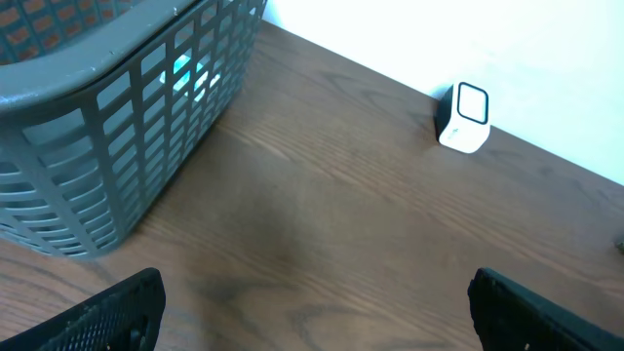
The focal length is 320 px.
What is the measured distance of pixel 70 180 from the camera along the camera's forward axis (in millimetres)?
202

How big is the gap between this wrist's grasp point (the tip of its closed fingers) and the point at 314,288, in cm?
31.3

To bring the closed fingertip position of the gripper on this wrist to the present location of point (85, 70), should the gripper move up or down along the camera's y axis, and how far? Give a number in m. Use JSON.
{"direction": "up", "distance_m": 0.080}

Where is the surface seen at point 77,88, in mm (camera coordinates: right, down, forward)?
(-105, -38, 138)

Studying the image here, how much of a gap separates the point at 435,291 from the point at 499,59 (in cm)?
48.6

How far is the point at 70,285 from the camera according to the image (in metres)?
0.313

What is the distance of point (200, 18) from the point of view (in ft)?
0.767

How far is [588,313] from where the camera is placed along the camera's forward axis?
1.665 feet

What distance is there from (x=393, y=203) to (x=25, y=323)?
457 mm

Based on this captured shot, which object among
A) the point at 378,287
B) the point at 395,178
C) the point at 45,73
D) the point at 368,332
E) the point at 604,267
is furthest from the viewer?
the point at 604,267

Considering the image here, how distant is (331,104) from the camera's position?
0.599m

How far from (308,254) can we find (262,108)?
0.262 metres

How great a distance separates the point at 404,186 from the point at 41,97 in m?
0.489

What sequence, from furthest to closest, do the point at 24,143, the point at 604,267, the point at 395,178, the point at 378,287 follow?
the point at 604,267 → the point at 395,178 → the point at 378,287 → the point at 24,143

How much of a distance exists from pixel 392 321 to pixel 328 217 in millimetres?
157

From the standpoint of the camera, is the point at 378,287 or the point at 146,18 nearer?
the point at 146,18

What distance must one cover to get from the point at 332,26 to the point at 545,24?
1.305ft

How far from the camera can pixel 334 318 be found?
378 mm

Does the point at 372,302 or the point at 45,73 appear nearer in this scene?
the point at 45,73

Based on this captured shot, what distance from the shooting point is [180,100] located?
0.282m

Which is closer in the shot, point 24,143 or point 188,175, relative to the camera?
point 24,143

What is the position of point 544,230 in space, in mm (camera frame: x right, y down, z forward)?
(430, 103, 589)

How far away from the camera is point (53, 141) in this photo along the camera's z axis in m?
0.166

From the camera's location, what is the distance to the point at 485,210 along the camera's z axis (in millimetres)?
569

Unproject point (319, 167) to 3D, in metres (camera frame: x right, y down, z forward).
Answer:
(0.006, -0.014, 0.502)

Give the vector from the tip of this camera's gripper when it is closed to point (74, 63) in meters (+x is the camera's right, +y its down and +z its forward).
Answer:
(-0.105, -0.083, 0.043)

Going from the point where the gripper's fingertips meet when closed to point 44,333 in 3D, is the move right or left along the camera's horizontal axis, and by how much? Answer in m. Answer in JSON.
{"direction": "left", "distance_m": 0.052}
